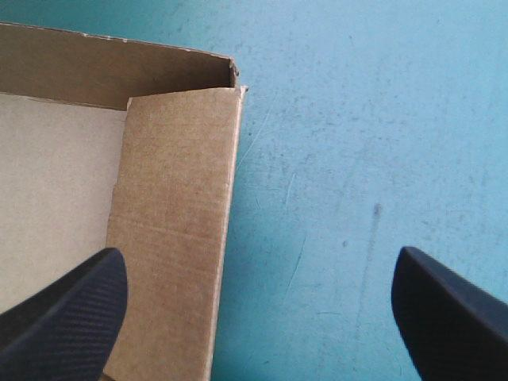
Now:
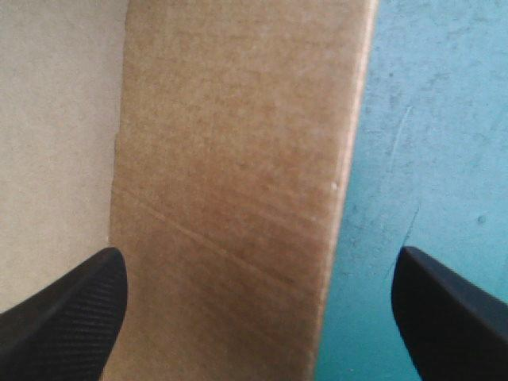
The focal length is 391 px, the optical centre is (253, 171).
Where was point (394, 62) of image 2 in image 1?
[283, 147]
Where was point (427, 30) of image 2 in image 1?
[300, 130]
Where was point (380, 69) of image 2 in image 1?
[275, 151]
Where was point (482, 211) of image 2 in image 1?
[345, 238]
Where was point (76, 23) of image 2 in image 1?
[86, 124]
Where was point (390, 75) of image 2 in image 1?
[281, 155]
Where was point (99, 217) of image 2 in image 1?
[88, 251]
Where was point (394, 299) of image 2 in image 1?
on the gripper
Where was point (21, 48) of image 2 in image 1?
[47, 138]
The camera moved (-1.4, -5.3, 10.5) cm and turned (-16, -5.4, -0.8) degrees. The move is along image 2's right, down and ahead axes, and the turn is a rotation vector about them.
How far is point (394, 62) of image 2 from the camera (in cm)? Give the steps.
In image 1: (283, 147)
Lens distortion: small
With the camera's turn undone = (283, 147) rotated by (16, 5.4, 0.8) degrees = (325, 32)
Disparity in x = 325 - 394 = -69 px
Pixels from centre = 325 - 253 = 72 px
Depth = (focal length · move right - pixels from centre · move ahead) / disparity = (391 · (-1.4) - 72 · 10.5) / (-69) = (-547.4 - 756) / (-69) = -1303.4 / (-69) = 18.9 cm
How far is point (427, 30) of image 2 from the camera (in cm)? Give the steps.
In image 1: (300, 130)
Lens distortion: small
With the camera's turn undone = (300, 130) rotated by (16, 5.4, 0.8) degrees = (344, 12)
Disparity in x = 344 - 427 = -83 px
Pixels from centre = 344 - 253 = 91 px
Depth = (focal length · move right - pixels from centre · move ahead) / disparity = (391 · (-1.4) - 91 · 10.5) / (-83) = (-547.4 - 955.5) / (-83) = -1502.9 / (-83) = 18.1 cm
